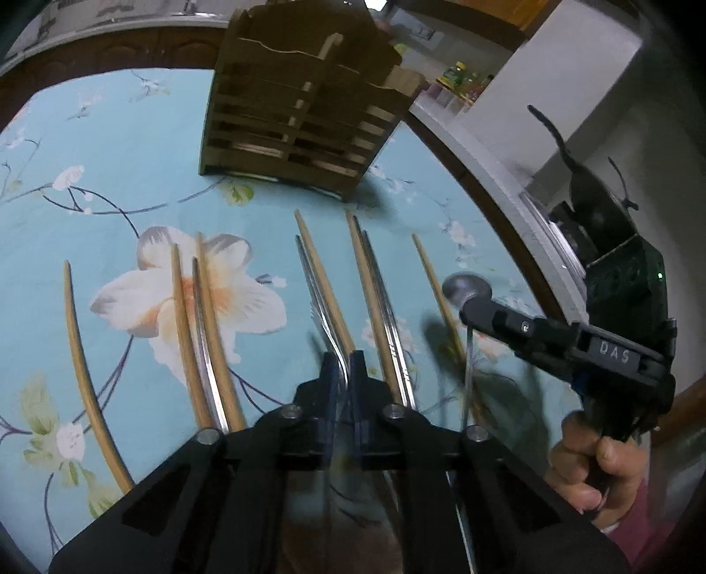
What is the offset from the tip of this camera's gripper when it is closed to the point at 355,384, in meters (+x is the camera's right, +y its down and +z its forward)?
(0.006, 0.000, -0.034)

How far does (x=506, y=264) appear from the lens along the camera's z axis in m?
0.354

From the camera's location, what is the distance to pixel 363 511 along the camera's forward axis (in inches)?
4.40

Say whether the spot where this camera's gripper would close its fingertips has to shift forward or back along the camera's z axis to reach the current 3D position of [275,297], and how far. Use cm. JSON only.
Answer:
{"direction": "forward", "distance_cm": 3.2}

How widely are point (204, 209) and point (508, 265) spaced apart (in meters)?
0.398

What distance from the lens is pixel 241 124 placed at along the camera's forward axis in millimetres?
163

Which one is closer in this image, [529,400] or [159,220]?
[159,220]

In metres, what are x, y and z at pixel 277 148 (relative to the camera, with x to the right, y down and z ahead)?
(-0.049, -0.111, 0.190)

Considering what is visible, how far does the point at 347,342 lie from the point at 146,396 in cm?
12.0

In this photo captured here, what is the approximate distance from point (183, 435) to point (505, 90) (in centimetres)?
104.5

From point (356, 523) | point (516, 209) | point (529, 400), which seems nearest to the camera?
point (356, 523)

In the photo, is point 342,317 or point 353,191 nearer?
point 342,317

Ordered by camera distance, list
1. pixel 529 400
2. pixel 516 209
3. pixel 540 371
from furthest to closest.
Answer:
pixel 516 209, pixel 540 371, pixel 529 400

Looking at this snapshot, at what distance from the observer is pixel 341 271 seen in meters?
0.198

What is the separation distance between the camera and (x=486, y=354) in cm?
22.4

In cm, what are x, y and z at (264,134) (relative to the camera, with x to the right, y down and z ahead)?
(-5.8, -12.0, 17.9)

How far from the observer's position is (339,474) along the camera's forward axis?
0.121 m

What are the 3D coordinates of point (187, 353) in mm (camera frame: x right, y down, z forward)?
(-78, 33, 121)

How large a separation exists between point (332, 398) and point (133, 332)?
0.110 m

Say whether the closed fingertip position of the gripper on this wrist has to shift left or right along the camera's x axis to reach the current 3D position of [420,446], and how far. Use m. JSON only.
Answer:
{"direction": "right", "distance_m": 0.022}

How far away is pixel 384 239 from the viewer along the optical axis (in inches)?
9.49

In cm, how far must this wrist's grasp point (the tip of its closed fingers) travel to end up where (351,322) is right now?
5.0

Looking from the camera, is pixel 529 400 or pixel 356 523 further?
pixel 529 400

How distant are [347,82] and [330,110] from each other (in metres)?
0.026

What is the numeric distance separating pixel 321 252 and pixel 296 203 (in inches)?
2.04

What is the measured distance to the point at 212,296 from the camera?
0.473ft

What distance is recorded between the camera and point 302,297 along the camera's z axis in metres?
0.171
